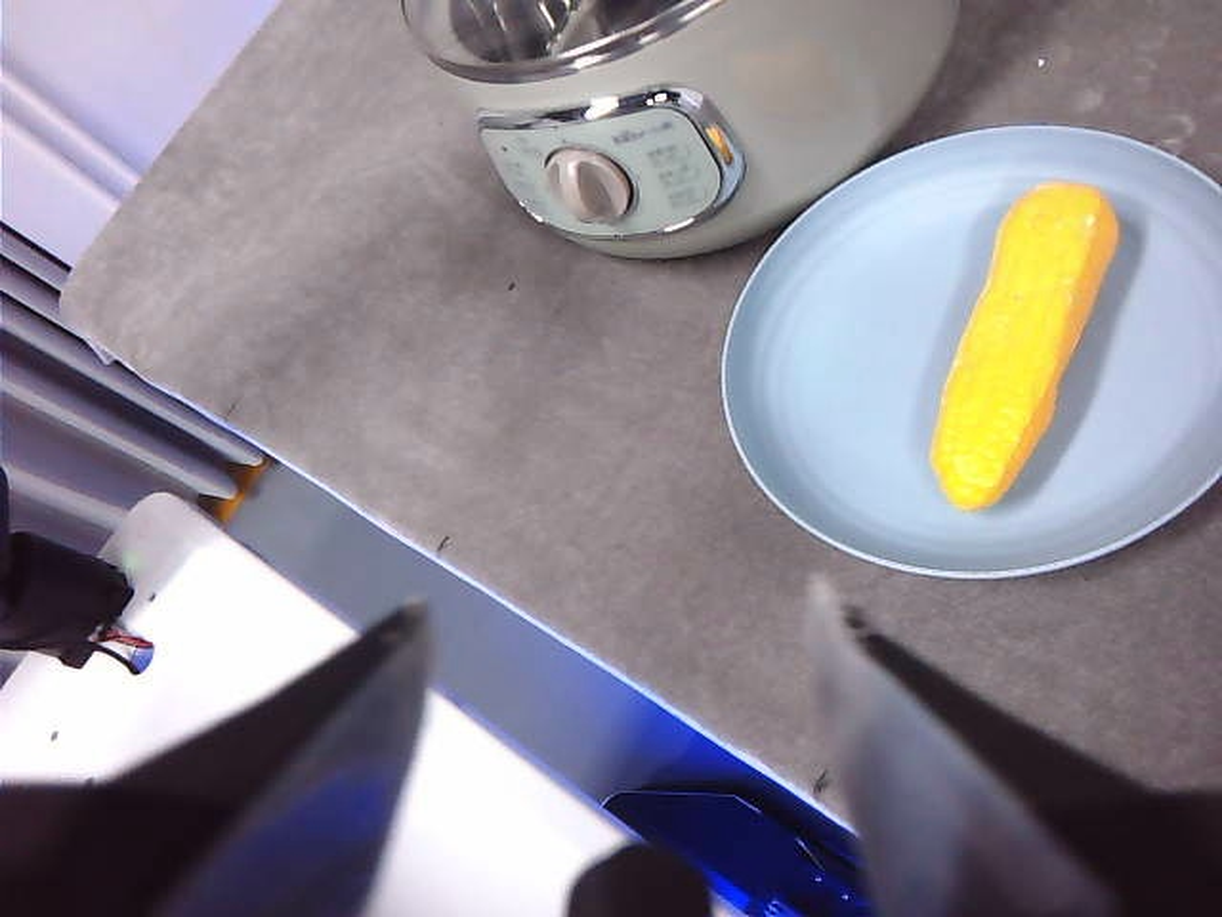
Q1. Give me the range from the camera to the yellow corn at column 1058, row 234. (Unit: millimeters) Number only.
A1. 315

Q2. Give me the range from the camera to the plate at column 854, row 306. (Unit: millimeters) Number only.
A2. 380

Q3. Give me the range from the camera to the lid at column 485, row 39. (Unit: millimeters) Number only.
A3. 400

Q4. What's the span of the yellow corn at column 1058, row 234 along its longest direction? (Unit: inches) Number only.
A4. 5.1

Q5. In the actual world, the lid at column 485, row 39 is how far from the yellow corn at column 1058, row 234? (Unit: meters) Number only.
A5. 0.263

